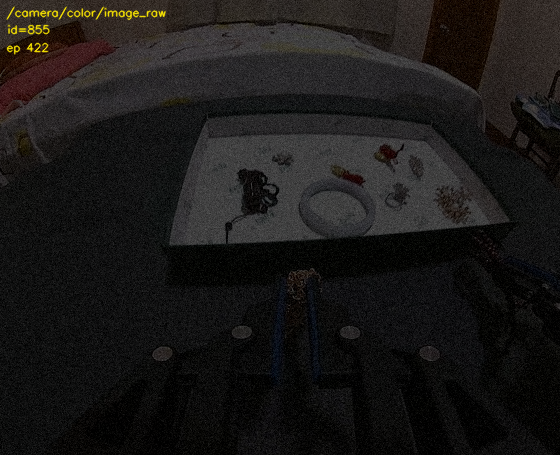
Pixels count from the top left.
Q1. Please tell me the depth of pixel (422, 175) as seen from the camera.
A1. 27.3 cm

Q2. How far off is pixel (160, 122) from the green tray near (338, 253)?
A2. 39.3 cm

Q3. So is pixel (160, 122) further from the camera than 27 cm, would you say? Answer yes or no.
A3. Yes

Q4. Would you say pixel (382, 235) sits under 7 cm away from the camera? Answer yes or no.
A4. No

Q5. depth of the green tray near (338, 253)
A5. 17.5 cm

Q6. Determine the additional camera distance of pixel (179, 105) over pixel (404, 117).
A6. 14.4 cm

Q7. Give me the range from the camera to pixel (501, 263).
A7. 13.6 cm

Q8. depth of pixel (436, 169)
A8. 28.3 cm

